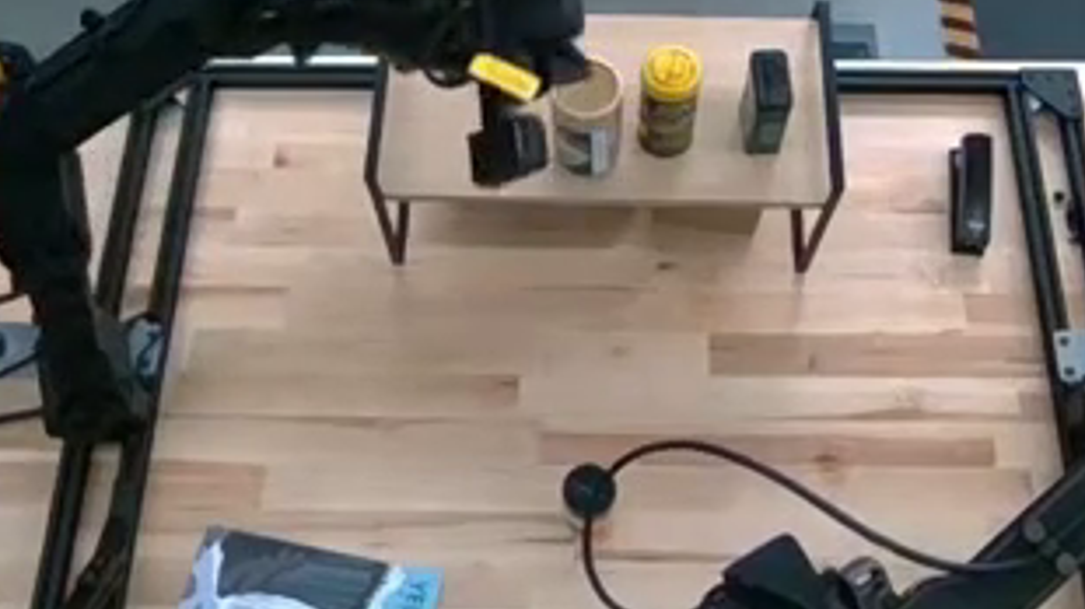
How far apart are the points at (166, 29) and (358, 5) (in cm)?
10.2
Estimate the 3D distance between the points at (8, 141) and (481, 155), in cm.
26.8
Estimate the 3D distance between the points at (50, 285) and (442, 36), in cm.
34.7
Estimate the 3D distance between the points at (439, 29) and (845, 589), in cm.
47.4
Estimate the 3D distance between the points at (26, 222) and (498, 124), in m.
0.289
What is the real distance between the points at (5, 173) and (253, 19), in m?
0.195
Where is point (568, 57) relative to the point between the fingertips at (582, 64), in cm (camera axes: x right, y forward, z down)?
-1.0, -1.1, -0.3
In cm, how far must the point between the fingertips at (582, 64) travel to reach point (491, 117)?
11.5
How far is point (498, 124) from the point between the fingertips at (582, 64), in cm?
11.9
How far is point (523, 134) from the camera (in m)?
0.673
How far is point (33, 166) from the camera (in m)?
0.643
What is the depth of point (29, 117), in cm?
62.2
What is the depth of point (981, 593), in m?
0.605
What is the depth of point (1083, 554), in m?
0.602
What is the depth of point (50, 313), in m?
0.808
